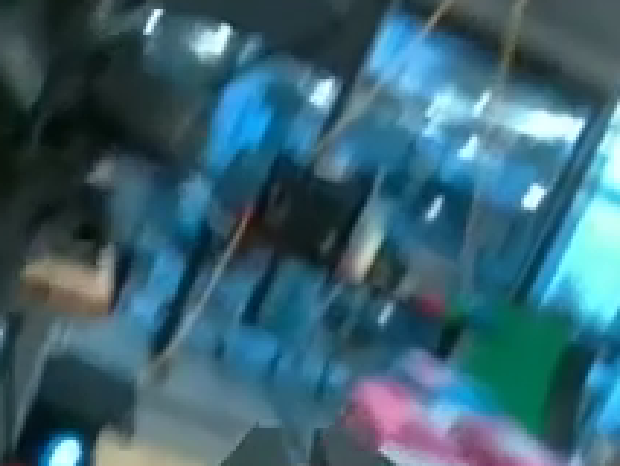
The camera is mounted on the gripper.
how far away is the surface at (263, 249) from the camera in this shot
437.8 centimetres

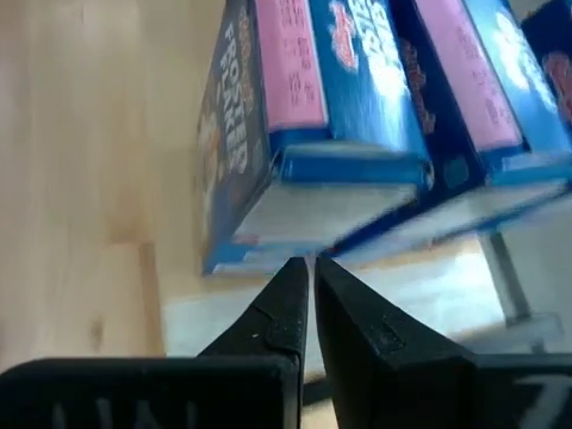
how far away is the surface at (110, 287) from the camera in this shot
30.5 centimetres

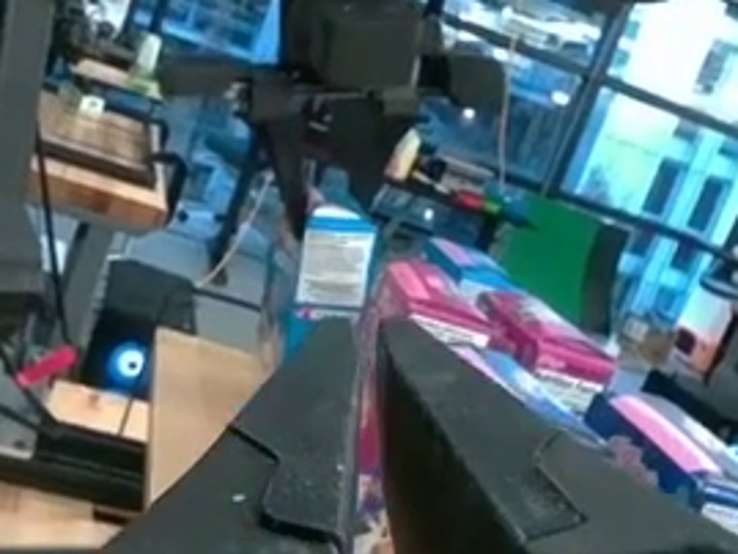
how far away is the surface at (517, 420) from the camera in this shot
7.9 centimetres

